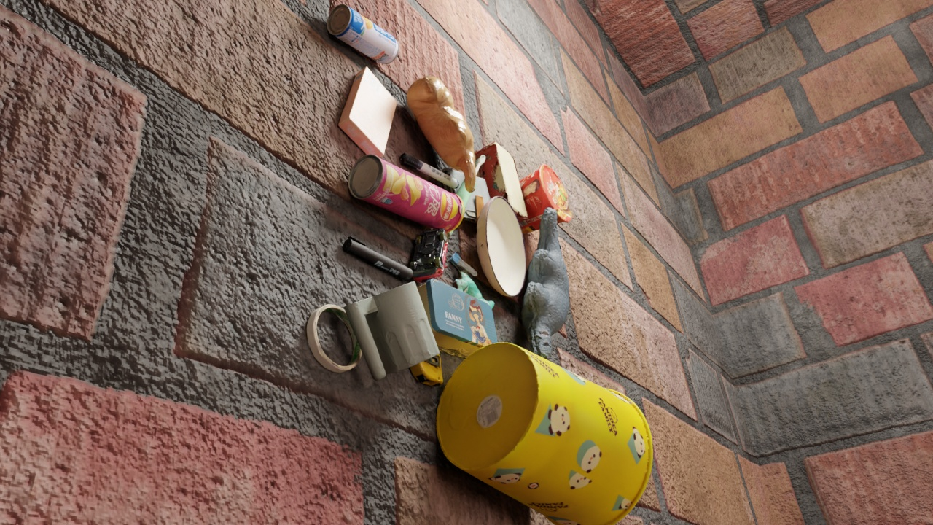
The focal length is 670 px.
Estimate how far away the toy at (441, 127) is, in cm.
121.8
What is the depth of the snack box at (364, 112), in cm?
109.7
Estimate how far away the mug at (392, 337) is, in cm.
87.8
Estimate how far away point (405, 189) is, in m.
1.022
